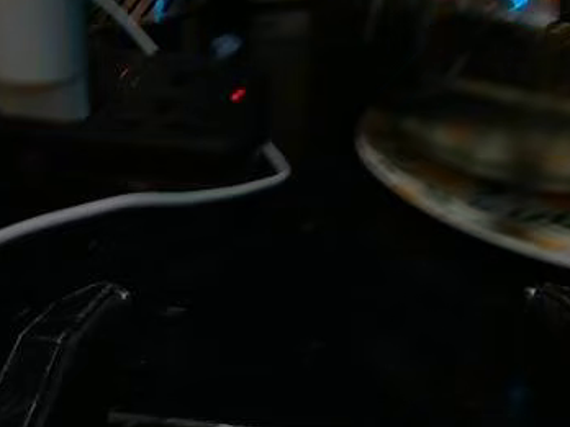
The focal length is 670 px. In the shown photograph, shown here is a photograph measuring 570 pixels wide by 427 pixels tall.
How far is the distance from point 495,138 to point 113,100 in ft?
0.489

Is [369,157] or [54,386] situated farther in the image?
[369,157]

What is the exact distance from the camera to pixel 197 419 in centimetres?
15.7

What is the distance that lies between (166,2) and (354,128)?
22.1cm

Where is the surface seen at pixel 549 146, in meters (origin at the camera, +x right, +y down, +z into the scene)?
(0.096, -0.024, 0.243)

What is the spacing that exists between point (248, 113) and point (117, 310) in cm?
18.2

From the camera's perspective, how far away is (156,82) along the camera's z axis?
0.286 meters

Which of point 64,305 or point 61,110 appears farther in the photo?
point 61,110

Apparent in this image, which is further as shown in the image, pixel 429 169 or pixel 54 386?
pixel 429 169

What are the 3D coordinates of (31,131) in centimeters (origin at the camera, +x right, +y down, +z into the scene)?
(-9.1, -2.9, 24.0)

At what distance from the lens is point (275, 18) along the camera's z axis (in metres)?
0.557

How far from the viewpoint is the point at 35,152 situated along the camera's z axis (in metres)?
0.242

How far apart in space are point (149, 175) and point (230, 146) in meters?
0.031

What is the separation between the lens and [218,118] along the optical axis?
0.261 m

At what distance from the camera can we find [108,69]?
0.294 metres

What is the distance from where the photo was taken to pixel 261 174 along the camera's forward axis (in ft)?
0.882

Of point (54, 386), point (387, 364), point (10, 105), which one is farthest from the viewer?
point (10, 105)

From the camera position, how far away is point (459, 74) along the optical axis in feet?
0.805

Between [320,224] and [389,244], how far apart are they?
26 mm

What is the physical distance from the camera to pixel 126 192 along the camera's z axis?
0.811 ft

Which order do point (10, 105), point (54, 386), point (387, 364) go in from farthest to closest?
point (10, 105), point (387, 364), point (54, 386)

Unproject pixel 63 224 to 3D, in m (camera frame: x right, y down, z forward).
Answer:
(-0.074, 0.004, 0.223)

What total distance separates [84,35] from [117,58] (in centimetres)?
5.9
